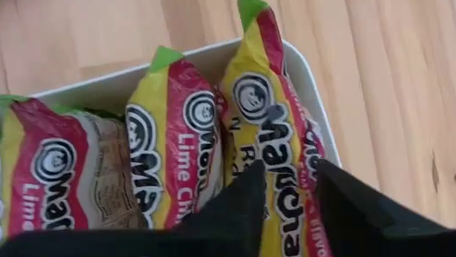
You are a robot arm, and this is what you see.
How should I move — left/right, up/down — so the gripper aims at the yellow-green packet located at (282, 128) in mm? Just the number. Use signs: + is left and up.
(4, 12)
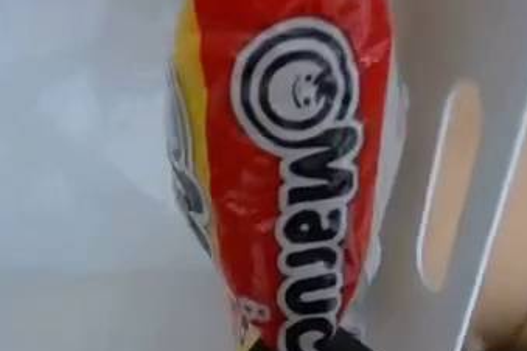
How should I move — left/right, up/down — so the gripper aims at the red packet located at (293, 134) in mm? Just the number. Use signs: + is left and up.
(6, 46)
